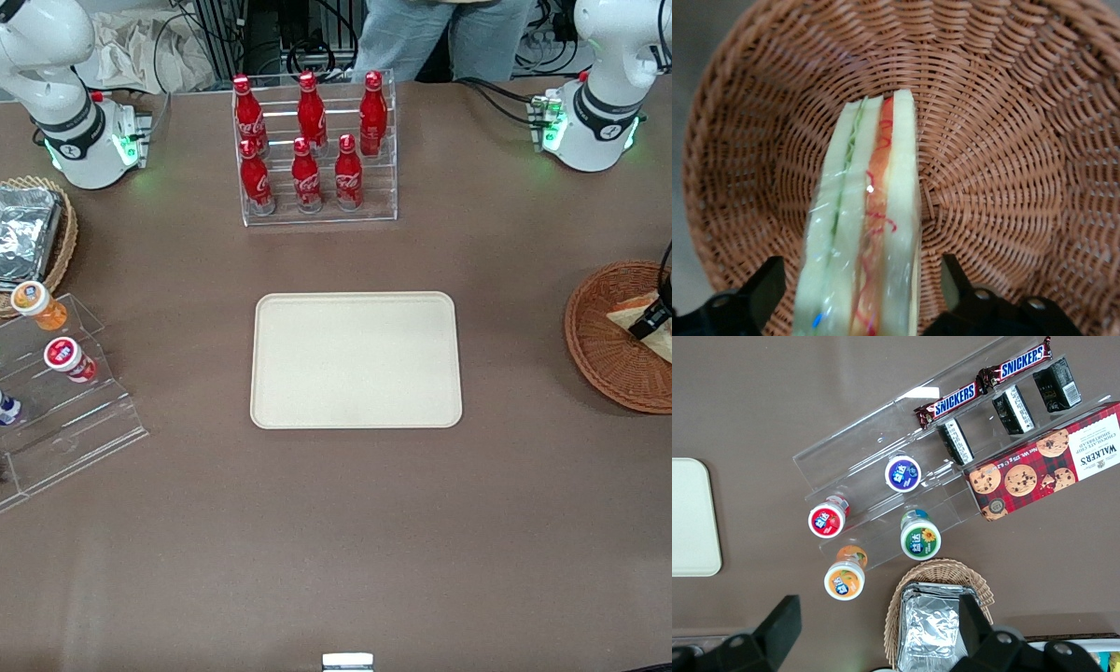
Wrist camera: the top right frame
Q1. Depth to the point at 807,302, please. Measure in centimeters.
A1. 11

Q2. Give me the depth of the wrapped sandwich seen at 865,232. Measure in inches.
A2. 5

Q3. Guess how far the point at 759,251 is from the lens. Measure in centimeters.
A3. 21

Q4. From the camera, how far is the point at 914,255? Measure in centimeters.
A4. 12

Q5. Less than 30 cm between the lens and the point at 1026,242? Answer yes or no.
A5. Yes.

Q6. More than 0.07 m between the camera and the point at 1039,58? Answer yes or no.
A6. Yes.

